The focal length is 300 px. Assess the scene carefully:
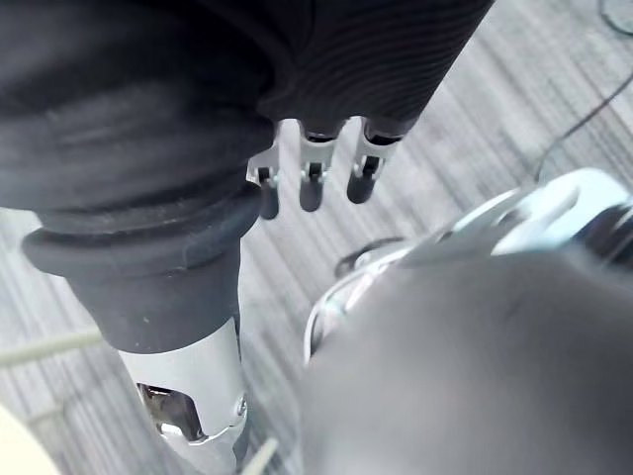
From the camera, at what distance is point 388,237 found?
1.838 ft

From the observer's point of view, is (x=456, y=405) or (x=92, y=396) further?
(x=92, y=396)

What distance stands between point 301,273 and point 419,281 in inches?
18.89

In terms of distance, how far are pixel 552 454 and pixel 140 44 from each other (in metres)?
0.130

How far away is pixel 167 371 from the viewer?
6.4 cm

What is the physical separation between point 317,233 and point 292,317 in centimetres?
17.5

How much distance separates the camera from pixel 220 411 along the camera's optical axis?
74 mm

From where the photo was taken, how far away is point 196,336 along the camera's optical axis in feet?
0.210

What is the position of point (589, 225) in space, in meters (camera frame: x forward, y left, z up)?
(0.137, -0.130, 0.011)

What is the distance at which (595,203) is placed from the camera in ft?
0.793

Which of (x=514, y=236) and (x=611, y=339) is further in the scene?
(x=514, y=236)

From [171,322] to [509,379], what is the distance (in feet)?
0.262

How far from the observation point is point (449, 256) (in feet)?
0.420

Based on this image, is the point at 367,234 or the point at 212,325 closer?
the point at 212,325

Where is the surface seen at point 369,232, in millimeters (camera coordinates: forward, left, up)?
(569, -117, 33)

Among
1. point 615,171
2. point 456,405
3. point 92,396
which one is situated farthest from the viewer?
point 92,396

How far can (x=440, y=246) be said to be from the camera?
0.223 metres

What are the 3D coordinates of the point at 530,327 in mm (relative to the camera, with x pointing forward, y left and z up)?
(81, -61, -21)

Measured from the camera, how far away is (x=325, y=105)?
0.081m

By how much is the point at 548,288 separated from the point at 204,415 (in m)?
0.103

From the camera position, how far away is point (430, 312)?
0.102m

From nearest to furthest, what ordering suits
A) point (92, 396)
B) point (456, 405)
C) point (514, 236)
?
1. point (456, 405)
2. point (514, 236)
3. point (92, 396)
